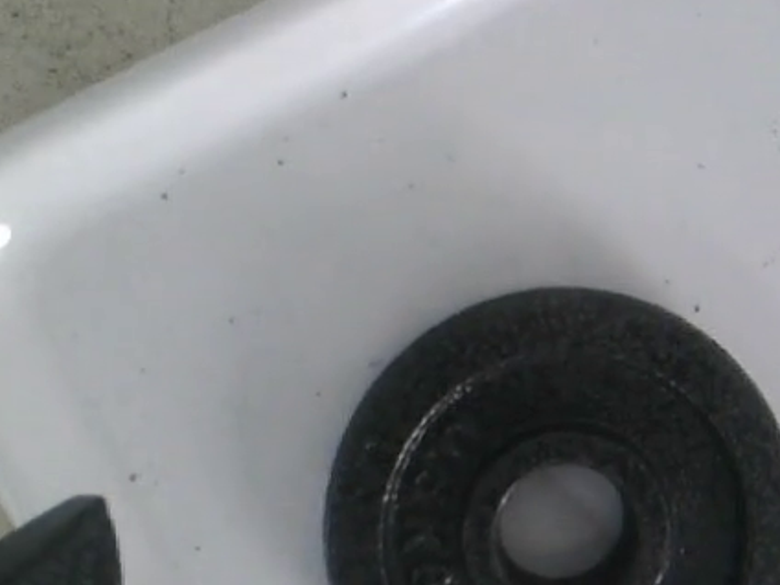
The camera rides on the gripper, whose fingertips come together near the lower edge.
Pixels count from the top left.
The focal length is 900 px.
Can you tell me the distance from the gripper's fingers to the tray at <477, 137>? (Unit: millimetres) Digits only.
92
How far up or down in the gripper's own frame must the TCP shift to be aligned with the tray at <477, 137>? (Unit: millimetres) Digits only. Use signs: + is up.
42
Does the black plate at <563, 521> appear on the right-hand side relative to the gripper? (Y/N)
Y
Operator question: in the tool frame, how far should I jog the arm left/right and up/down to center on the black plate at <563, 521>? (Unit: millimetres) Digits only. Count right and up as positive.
(12, -32)
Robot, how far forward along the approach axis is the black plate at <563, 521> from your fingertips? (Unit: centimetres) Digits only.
5.8
